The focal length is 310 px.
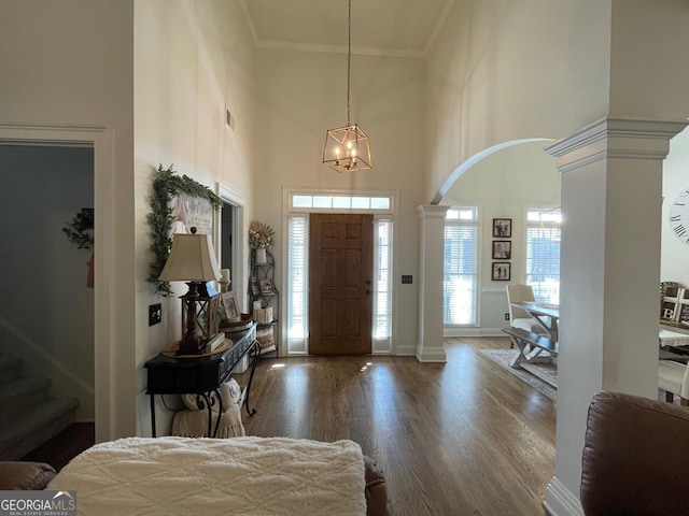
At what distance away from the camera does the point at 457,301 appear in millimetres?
5922

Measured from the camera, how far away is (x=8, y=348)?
2666 millimetres

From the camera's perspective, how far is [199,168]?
273 centimetres

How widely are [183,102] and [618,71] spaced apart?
9.07 feet

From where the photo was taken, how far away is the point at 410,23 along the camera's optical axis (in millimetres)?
4078

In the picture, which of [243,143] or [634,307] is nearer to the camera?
[634,307]

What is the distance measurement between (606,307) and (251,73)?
4765mm

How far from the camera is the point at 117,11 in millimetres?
1821

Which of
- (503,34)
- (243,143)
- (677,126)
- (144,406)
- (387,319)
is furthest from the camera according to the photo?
(387,319)

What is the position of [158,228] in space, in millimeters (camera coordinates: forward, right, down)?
(2055, -1221, -195)

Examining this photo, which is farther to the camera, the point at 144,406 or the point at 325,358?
the point at 325,358

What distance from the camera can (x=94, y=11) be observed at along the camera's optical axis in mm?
1817

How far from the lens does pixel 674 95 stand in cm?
158

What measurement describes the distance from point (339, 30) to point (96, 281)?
4.25 m

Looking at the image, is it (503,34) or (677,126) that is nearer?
(677,126)

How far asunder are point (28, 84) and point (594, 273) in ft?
10.9

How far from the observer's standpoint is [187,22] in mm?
2469

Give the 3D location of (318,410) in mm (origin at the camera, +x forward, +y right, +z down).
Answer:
(3092, -261, 1508)

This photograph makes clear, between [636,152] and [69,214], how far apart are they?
12.9 feet

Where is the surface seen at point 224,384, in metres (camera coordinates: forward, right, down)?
(2.48, -0.95, 1.01)

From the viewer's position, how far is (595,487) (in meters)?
1.03

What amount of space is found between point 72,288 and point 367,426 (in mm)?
2830

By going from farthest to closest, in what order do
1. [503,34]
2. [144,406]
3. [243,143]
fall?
[243,143], [503,34], [144,406]
